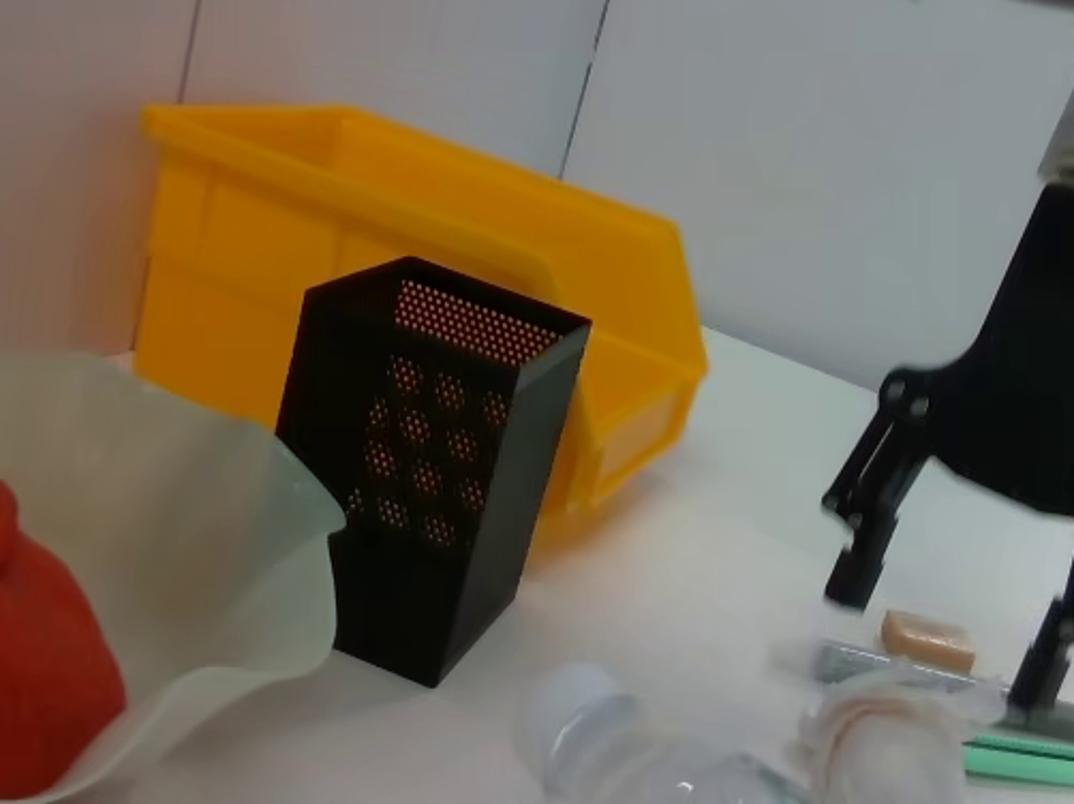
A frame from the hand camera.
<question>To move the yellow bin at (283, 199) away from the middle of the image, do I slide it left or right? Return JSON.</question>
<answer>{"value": "left"}</answer>
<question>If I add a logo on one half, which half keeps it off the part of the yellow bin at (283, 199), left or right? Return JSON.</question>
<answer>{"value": "right"}</answer>
